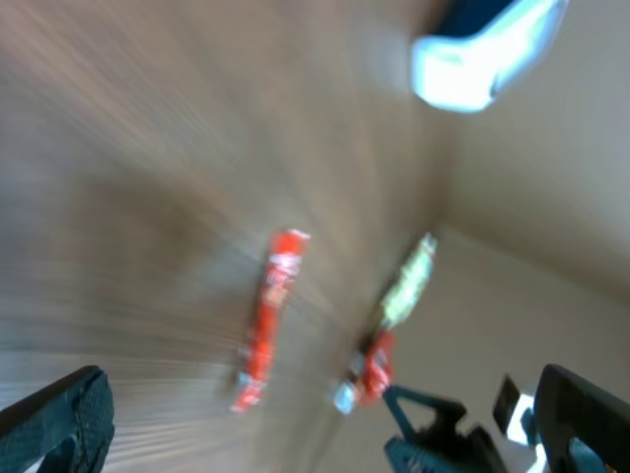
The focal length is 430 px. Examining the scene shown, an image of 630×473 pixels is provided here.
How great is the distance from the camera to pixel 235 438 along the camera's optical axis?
1.381 feet

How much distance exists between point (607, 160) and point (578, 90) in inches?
5.98

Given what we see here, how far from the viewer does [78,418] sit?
84mm

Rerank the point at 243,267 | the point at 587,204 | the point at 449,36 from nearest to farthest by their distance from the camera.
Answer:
the point at 243,267 < the point at 449,36 < the point at 587,204

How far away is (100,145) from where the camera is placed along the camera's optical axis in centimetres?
15.4

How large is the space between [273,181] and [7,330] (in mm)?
162

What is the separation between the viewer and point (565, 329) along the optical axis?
3.196 ft

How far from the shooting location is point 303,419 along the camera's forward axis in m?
0.66

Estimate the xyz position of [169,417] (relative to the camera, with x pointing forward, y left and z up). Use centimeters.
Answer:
(28.6, 9.7, -12.1)

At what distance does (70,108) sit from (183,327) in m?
0.15

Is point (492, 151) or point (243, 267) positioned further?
point (492, 151)

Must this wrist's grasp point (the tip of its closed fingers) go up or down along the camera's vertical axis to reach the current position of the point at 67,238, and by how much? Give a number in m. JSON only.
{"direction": "up", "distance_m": 0.033}

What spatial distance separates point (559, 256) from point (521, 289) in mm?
129

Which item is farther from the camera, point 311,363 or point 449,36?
point 311,363

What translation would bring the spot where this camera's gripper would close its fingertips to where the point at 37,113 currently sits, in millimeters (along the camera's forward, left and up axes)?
(35, 86, 71)

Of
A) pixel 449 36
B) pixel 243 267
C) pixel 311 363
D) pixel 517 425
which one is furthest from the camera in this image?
pixel 311 363

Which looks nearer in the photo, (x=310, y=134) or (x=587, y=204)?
(x=310, y=134)

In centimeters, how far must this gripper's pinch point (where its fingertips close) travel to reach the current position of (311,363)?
48.5

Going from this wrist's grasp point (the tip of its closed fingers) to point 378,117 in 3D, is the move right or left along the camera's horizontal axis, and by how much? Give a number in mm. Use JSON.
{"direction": "right", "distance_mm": 57}

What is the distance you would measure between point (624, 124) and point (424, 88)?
331 millimetres

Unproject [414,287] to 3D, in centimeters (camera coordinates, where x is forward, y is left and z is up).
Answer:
(83.7, -19.6, -10.0)

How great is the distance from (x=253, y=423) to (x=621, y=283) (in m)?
0.88

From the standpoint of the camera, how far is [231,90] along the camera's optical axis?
202 millimetres

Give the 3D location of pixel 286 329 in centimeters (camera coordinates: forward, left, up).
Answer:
(41.4, 2.7, -9.0)

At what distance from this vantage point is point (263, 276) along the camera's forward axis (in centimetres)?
32.0

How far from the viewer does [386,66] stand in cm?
35.2

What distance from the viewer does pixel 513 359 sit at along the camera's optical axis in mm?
977
